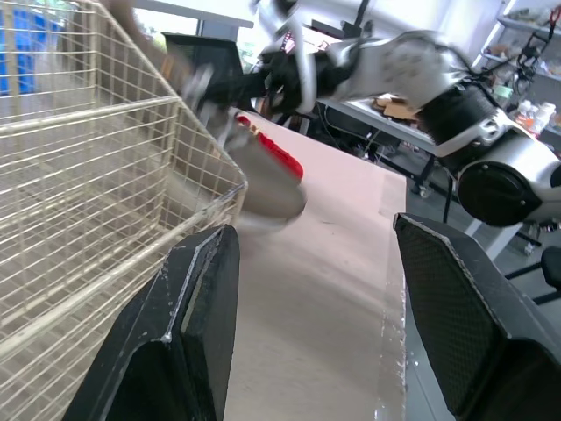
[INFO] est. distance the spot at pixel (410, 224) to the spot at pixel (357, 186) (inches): 19.8
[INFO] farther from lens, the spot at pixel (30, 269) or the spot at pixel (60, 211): spot at pixel (60, 211)
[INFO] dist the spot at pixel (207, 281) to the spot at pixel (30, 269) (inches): 9.6
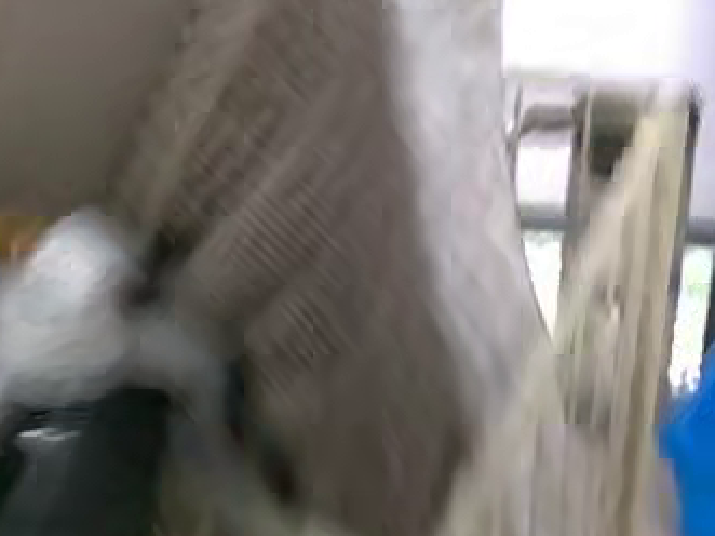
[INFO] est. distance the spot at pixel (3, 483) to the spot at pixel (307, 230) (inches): 1.4
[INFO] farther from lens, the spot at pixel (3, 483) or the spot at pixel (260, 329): spot at pixel (260, 329)
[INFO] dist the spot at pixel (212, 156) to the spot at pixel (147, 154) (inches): 0.3
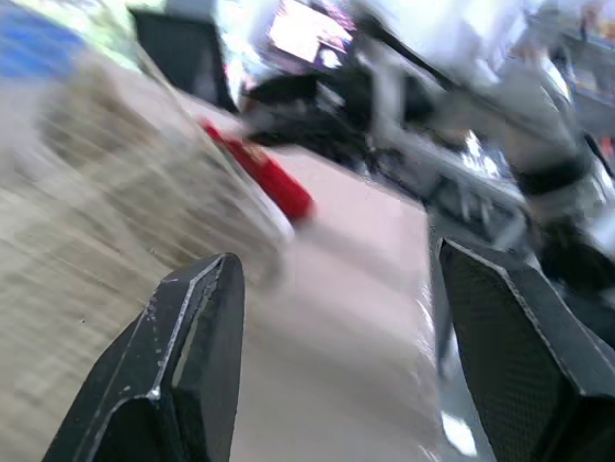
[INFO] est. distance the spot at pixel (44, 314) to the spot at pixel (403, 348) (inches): 11.1
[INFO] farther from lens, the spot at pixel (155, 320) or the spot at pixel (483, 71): spot at pixel (483, 71)
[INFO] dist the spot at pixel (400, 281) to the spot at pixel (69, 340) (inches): 13.4
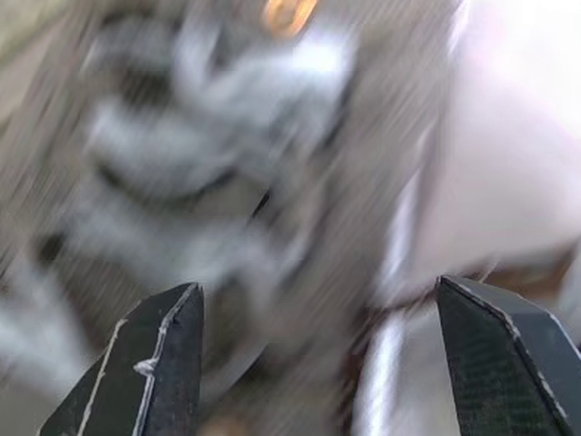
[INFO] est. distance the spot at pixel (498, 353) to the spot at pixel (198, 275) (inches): 3.1
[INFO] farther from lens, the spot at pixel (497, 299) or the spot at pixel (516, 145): spot at pixel (516, 145)
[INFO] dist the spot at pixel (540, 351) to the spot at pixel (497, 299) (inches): 0.5
